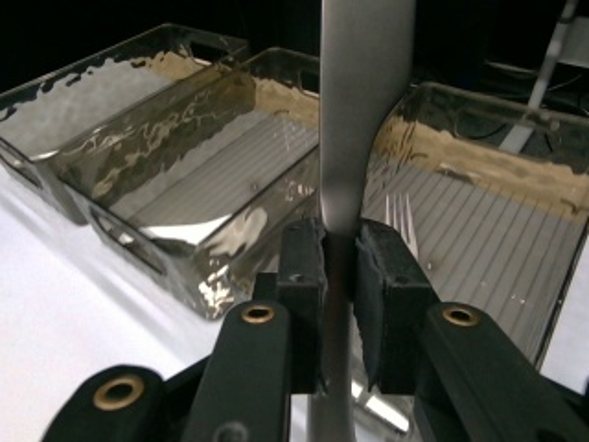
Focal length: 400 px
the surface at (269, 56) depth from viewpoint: 43.6 centimetres
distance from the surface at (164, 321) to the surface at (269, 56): 29.9 centimetres
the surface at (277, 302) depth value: 7.2 centimetres
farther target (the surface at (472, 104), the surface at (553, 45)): The surface at (553, 45)
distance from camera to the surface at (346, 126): 9.0 centimetres
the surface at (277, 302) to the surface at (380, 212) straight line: 28.6 centimetres
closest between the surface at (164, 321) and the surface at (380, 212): The surface at (164, 321)
